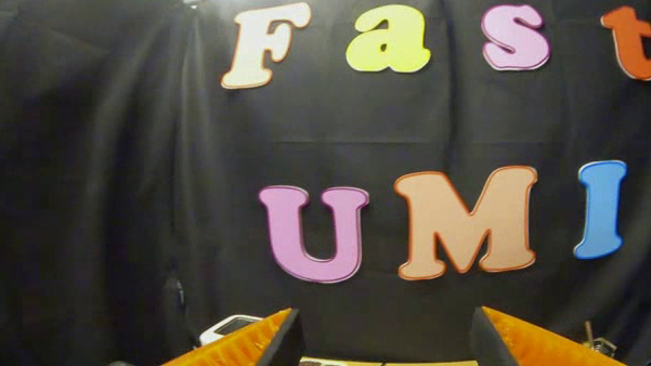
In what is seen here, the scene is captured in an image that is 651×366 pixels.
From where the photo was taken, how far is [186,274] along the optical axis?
1017 millimetres

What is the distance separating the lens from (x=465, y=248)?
76.0 cm

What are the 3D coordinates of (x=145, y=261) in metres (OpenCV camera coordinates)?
(-0.535, 0.267, 0.901)

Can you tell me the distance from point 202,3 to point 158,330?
1.25m

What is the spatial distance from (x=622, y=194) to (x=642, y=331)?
48.2 centimetres

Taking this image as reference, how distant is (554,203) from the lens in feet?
2.28

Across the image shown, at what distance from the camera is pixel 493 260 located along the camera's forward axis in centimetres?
74.6

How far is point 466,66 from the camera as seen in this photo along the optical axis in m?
0.75

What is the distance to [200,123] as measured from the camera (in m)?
1.00

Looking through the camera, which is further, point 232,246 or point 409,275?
point 232,246

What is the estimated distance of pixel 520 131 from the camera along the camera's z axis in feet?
2.33

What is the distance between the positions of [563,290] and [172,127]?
125.7 cm

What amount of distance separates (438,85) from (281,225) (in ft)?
1.87

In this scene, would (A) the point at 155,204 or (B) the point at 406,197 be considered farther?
(A) the point at 155,204

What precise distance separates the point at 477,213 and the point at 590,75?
19.89 inches

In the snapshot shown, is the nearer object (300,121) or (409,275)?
(409,275)

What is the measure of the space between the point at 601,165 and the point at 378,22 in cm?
72.3

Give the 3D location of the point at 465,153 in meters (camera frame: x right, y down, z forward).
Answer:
(0.321, -0.076, 0.750)

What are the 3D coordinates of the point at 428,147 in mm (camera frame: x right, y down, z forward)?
(238, -92, 776)

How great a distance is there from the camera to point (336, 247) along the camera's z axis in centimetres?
86.5

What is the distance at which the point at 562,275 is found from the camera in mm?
706
